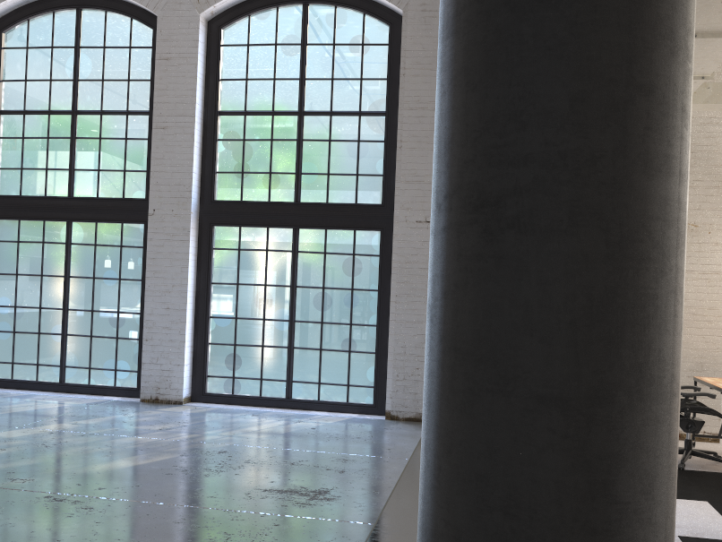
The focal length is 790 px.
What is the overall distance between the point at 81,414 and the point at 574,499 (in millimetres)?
8003

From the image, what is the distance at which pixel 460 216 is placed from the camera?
1563mm

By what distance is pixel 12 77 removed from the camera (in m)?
10.4

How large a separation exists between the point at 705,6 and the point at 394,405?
598cm

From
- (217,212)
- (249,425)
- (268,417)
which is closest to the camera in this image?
(249,425)

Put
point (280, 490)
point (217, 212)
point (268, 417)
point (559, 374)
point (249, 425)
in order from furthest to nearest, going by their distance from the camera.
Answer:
1. point (217, 212)
2. point (268, 417)
3. point (249, 425)
4. point (280, 490)
5. point (559, 374)

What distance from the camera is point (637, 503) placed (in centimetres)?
146

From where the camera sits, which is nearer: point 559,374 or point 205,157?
point 559,374

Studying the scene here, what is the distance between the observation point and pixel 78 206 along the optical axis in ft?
33.3

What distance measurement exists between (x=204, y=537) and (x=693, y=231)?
6357mm

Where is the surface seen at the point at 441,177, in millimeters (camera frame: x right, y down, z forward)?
(165, -192, 1641)

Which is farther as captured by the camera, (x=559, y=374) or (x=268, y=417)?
(x=268, y=417)

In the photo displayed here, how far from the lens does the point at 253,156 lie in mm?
9832

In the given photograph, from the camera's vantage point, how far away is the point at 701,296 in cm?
859

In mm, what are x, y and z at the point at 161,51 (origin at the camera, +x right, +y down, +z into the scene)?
(-2439, -2684, 9738)

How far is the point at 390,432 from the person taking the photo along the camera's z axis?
8.32m

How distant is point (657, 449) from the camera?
1496 millimetres

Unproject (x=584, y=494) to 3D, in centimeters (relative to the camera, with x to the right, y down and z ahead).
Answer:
(41, 41, 144)

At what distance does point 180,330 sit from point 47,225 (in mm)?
2399

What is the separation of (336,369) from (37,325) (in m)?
3.99

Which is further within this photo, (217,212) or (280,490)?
(217,212)

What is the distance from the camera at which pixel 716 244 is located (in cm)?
858

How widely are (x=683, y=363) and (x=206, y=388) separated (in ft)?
18.2
